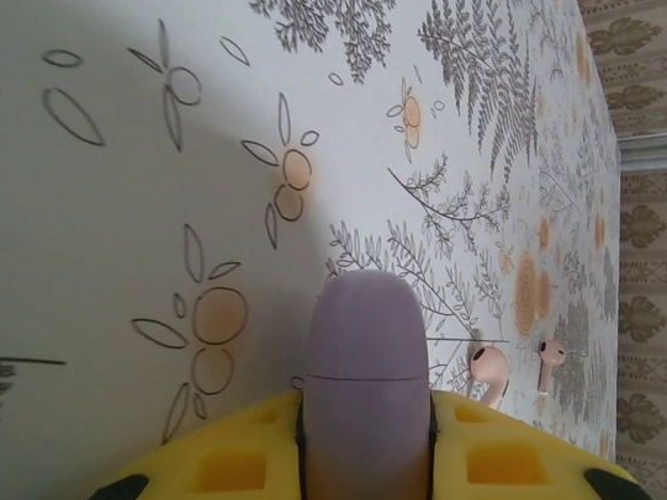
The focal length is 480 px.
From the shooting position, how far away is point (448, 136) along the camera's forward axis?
176 mm

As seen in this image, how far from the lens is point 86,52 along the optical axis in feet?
0.23

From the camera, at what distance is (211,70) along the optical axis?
0.09 meters

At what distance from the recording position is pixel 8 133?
6.3cm

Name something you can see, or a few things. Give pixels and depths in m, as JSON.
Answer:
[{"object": "case", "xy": [366, 354], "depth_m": 0.071}]

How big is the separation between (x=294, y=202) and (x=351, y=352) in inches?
1.83

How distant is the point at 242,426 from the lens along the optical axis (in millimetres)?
77

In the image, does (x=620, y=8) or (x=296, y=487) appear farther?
(x=620, y=8)

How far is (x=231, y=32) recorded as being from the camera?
0.304 feet

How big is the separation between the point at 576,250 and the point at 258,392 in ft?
1.19

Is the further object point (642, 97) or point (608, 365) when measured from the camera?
point (642, 97)

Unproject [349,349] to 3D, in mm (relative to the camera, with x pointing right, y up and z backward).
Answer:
(2, -15, -71)

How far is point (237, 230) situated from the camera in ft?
0.31

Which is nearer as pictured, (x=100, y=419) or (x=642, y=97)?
(x=100, y=419)

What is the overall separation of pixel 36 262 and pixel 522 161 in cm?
24.5

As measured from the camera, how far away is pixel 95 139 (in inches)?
2.85

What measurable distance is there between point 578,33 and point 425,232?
13.93 inches

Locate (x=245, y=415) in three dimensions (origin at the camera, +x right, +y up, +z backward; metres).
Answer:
(-0.014, -0.028, -0.081)
